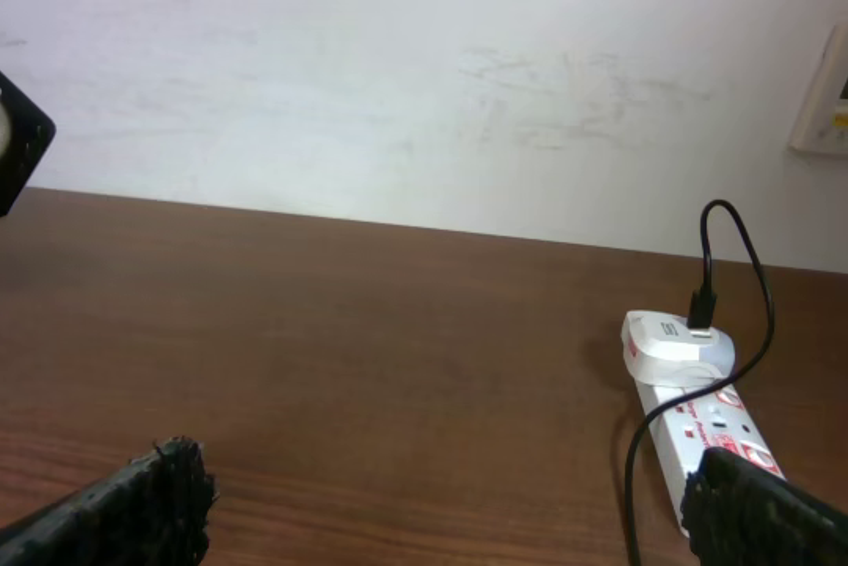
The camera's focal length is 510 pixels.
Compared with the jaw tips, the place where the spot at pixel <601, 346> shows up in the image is higher.
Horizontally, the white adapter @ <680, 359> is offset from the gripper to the right.
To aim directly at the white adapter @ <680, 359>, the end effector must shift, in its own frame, down.
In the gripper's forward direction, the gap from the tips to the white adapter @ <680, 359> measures 22.2 centimetres.
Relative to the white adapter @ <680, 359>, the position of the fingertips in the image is lower.
